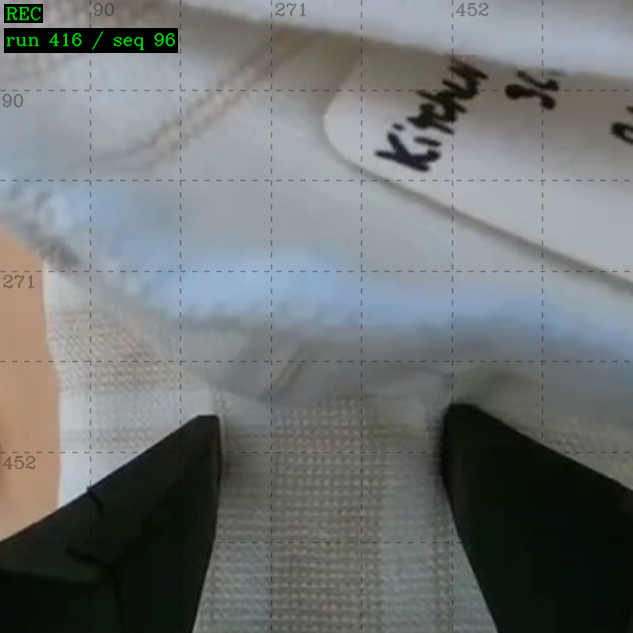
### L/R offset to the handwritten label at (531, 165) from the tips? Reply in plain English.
The off-center distance of the handwritten label at (531, 165) from the gripper centerline is 3.5 centimetres to the right.

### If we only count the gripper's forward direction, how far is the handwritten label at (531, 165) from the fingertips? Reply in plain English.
The remaining forward travel before the fingers are even with the handwritten label at (531, 165) is 1.7 centimetres.

